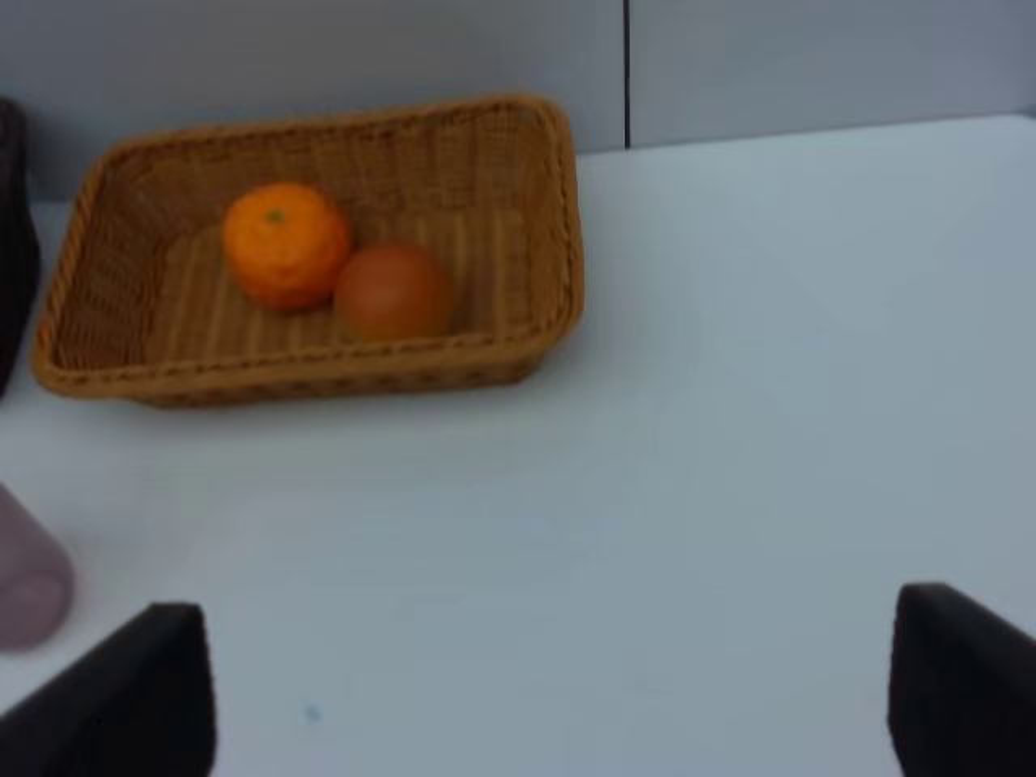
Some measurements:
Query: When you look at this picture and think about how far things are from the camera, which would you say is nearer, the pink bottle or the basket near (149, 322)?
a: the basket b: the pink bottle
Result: b
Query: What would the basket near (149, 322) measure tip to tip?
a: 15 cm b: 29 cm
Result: b
